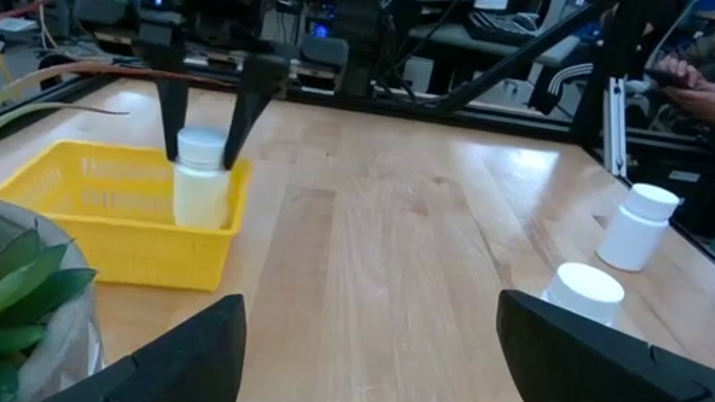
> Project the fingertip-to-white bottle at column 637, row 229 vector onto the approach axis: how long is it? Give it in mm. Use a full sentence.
Only counting the approach direction, the white bottle at column 637, row 229 is forward of the fingertip plane by 270mm.
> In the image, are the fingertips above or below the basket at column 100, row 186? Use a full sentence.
The fingertips appear below the basket at column 100, row 186 in the image.
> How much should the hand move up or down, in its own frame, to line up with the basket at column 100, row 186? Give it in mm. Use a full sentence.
The up/down move of the end effector in its own frame that lines it up with the basket at column 100, row 186 is 39mm down.
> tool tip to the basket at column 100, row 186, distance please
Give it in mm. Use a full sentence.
From the end effector fingertips to the basket it is 319mm.
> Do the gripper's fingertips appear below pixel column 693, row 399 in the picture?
No.
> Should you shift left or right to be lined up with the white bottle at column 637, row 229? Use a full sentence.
Relative to the end effector, the white bottle at column 637, row 229 falls on the right.
